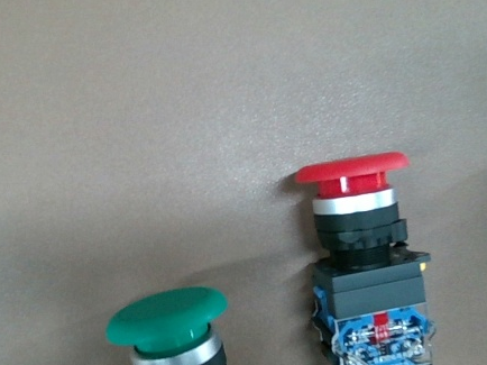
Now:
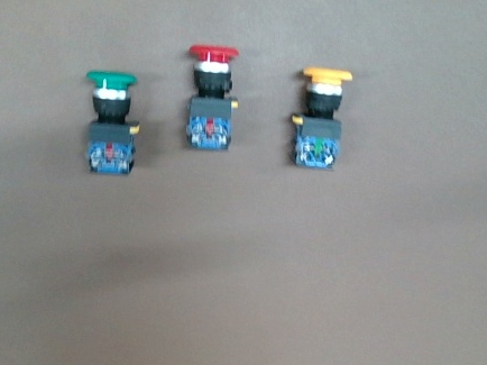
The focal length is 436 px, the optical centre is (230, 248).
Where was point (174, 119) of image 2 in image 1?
[285, 320]
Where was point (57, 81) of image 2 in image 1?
[34, 307]
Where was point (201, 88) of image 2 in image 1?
[338, 249]
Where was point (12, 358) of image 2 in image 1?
out of view
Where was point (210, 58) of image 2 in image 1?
[348, 187]
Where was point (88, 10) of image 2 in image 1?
[69, 158]
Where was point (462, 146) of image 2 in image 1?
out of view
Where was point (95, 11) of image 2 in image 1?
[85, 156]
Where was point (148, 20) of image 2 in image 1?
[192, 145]
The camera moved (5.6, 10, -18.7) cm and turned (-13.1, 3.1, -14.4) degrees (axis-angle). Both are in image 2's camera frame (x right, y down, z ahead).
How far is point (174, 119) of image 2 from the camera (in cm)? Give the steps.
In image 1: (285, 320)
Lens distortion: small
With the camera's turn undone = (285, 320) rotated by (13.1, -3.1, 14.4) degrees = (254, 229)
Shift in y = 229 - 119 = 110 px
Pixels from centre = 229 - 248 = -19 px
Depth = (focal length * move down - pixels from centre * move ahead) / shift = (436 * 10 - (-19) * (-18.7)) / 110 = (4360 - 355.3) / 110 = 4004.7 / 110 = 36.4 cm
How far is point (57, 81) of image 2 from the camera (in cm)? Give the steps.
In image 1: (34, 307)
Lens distortion: small
With the camera's turn undone = (34, 307) rotated by (13.1, -3.1, 14.4) degrees = (7, 153)
Shift in y = 153 - 81 = 72 px
Pixels from centre = 153 - 248 = -95 px
Depth = (focal length * move down - pixels from centre * move ahead) / shift = (436 * 10 - (-95) * (-18.7)) / 72 = (4360 - 1776.5) / 72 = 2583.5 / 72 = 35.9 cm
